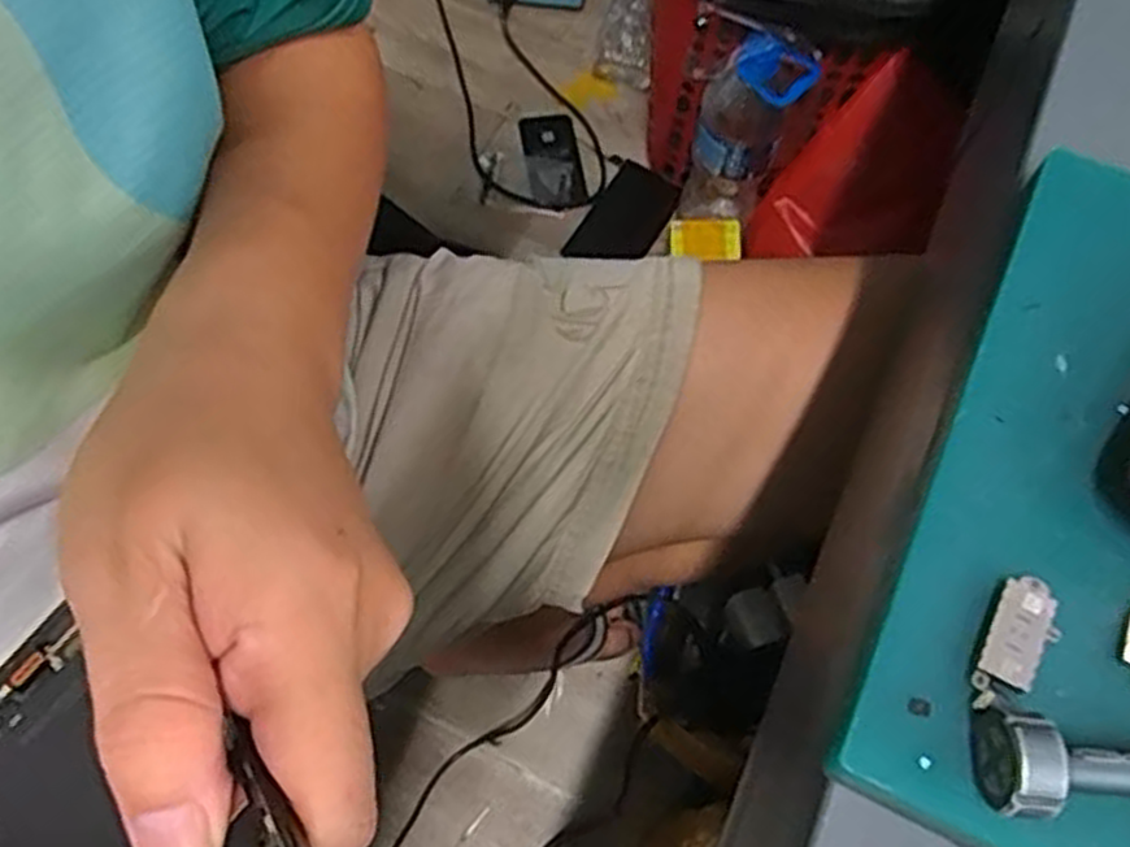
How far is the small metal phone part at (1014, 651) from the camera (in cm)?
17.8
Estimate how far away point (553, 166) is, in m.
1.154
